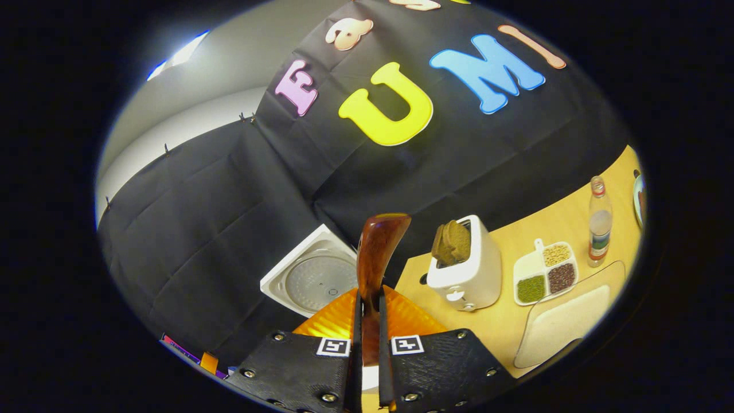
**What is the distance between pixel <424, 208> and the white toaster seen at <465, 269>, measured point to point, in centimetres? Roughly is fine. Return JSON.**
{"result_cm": 43}

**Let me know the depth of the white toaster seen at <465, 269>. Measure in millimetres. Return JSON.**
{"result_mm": 310}

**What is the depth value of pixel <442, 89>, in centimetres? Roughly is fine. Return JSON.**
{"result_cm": 44}

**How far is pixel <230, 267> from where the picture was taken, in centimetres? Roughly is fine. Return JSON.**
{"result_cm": 72}

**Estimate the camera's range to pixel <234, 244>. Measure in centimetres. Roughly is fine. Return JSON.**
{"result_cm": 77}

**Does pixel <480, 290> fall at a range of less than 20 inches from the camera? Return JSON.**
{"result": true}

